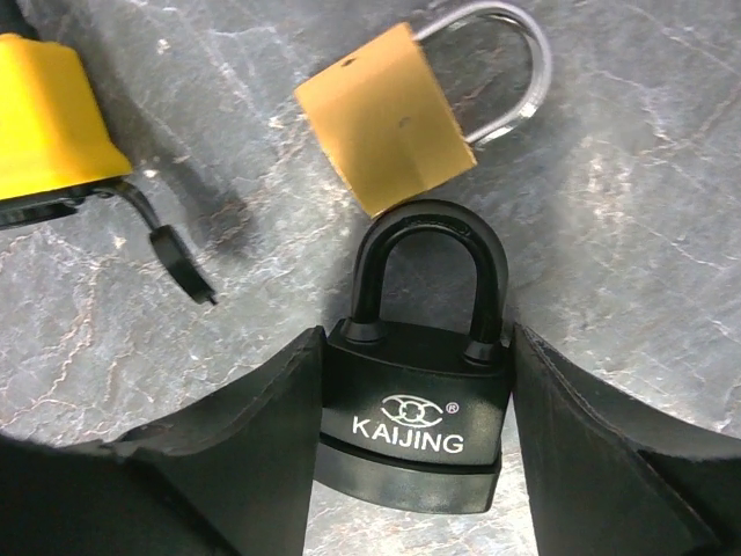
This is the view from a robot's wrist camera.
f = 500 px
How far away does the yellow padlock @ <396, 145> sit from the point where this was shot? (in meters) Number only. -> 0.119
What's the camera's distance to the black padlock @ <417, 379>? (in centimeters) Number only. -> 12.8
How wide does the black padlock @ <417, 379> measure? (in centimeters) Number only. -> 4.9
